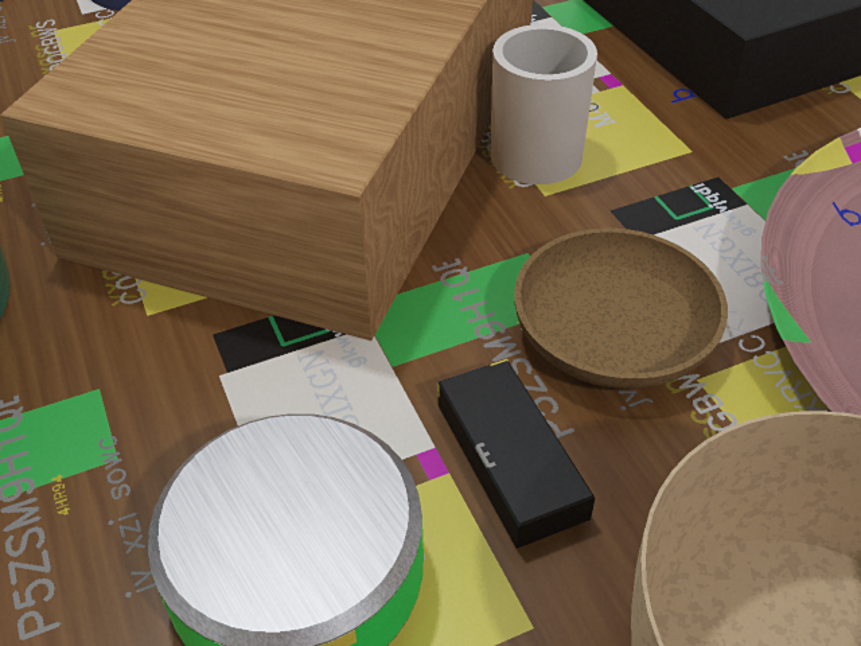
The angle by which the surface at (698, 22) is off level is 90 degrees.
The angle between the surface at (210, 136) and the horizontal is 0 degrees.
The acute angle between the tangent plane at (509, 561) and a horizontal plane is 0 degrees.
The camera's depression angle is 47 degrees.
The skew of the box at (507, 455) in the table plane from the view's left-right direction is 67 degrees.
